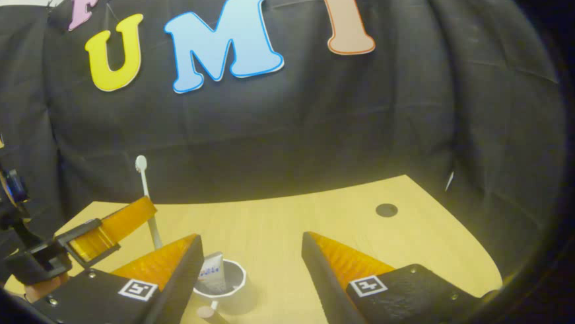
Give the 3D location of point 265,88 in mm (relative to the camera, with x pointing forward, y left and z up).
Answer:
(554, 54, 223)

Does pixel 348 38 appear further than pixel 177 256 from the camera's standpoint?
Yes

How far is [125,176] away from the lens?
2.134 feet

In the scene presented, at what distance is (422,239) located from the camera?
34.1 centimetres

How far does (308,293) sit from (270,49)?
619 mm

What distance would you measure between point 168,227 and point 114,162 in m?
0.436

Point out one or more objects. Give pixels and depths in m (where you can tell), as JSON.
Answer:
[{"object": "desktop", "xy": [291, 231], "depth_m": 0.434}, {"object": "toothpaste", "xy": [212, 267]}]

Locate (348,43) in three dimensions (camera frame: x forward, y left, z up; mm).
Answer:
(506, -185, 365)

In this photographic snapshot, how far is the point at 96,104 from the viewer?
538mm

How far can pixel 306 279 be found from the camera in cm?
30.3

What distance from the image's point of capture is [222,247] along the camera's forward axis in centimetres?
39.2

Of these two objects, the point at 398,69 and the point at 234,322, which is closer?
the point at 234,322

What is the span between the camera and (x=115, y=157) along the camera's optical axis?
620 mm

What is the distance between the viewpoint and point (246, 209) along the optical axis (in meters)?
0.531

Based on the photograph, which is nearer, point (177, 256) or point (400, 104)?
point (177, 256)

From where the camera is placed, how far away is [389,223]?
1.359 feet

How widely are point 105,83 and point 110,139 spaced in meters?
0.239

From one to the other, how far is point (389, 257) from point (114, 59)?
986 millimetres
